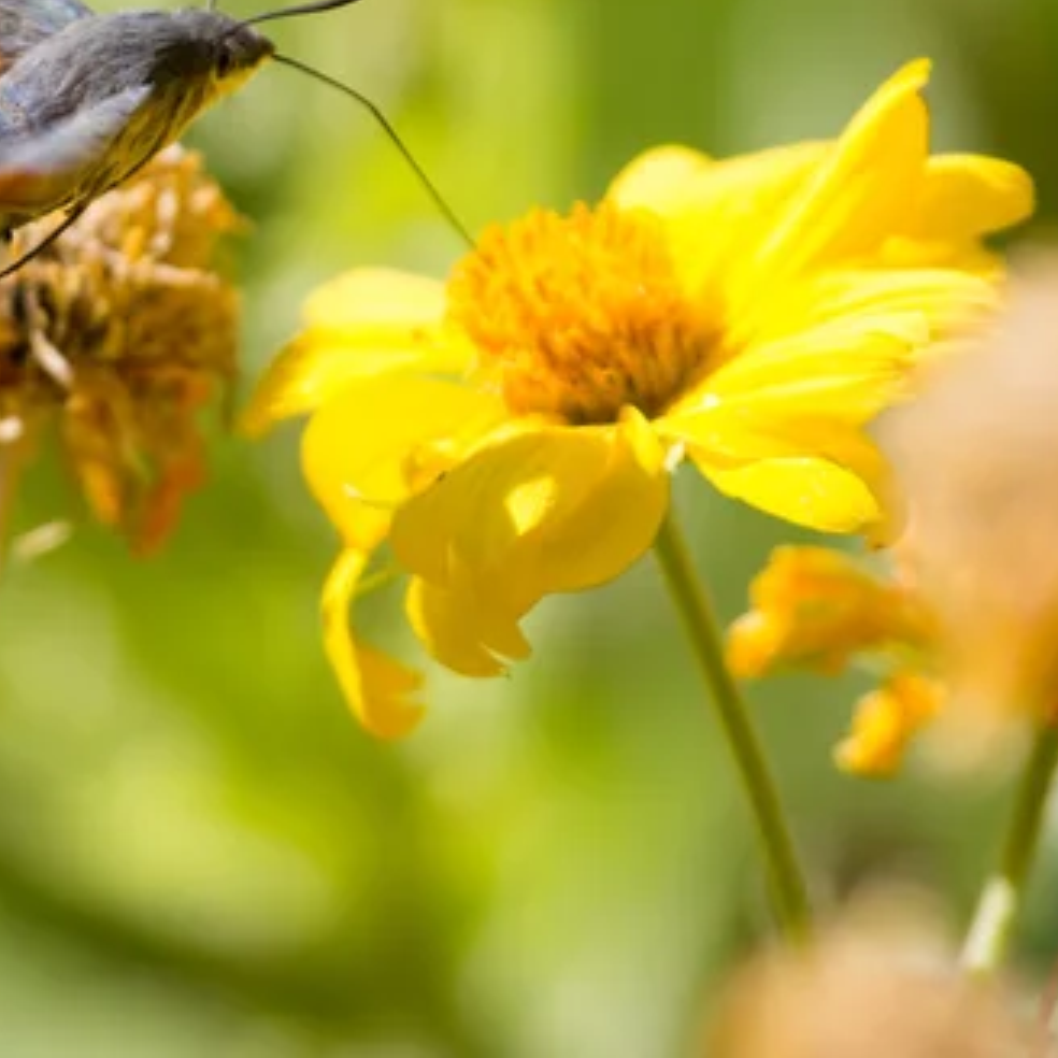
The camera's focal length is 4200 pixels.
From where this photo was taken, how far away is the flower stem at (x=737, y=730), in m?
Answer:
Maybe 0.247 m.
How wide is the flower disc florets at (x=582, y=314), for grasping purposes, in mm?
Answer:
I'd estimate 18 mm.
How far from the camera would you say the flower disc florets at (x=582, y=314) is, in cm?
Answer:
Maybe 27.2 cm.
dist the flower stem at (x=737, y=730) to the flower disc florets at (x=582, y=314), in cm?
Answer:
I get 3.6 cm.
